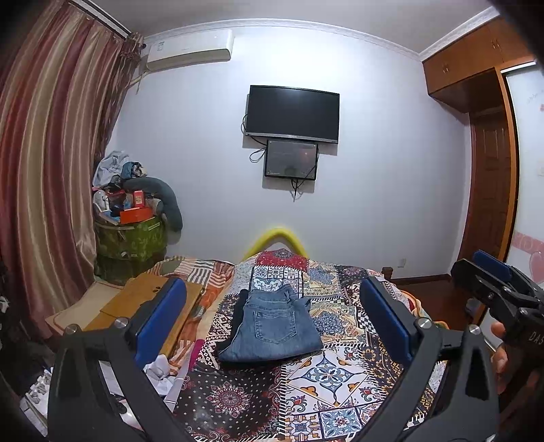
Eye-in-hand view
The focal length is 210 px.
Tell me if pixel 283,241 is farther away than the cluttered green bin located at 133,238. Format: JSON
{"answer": true}
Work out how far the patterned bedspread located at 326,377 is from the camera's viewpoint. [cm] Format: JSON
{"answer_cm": 32.8}
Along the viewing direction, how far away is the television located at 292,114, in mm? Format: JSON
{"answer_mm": 1480}
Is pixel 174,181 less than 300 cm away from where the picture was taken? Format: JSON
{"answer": true}
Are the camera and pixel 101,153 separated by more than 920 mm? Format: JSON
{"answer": true}
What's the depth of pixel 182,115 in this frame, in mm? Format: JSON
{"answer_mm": 1528}
